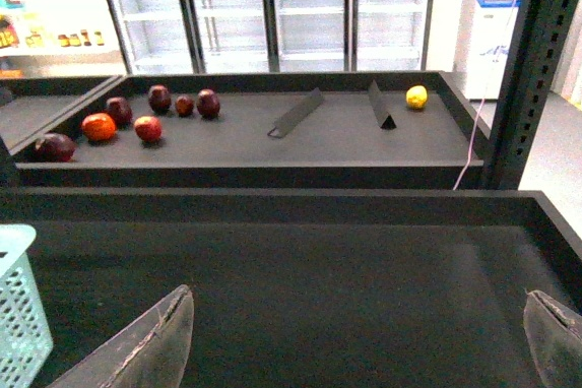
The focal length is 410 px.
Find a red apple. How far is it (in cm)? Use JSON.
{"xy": [147, 126], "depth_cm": 105.2}
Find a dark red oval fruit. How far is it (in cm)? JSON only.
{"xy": [55, 147], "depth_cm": 94.5}
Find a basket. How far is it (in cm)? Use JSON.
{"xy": [25, 339], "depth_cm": 47.3}
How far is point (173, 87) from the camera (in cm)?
137.8
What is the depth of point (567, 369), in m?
0.084
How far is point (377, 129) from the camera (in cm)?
113.7
